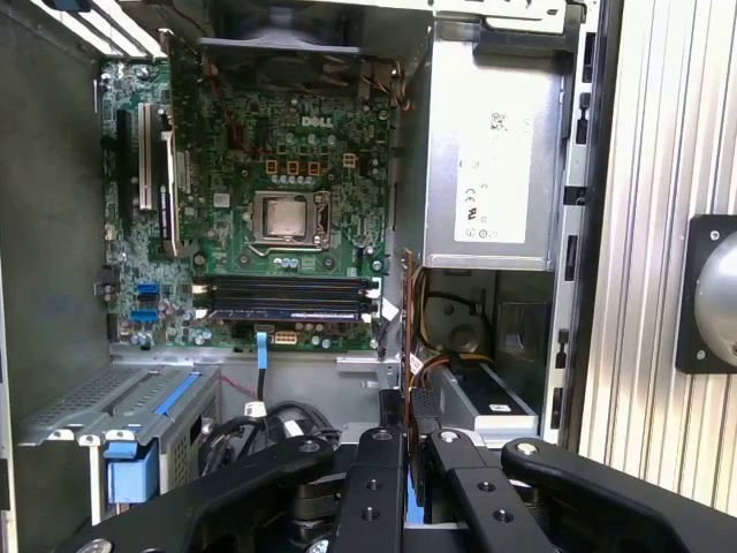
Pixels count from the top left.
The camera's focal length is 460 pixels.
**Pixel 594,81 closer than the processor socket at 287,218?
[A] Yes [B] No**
A

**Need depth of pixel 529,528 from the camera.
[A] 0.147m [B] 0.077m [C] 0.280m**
B

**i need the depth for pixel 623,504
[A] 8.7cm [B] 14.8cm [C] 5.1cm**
A

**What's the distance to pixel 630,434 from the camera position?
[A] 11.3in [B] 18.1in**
B

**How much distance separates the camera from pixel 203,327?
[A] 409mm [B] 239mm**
A

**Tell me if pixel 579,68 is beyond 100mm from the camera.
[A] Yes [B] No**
A

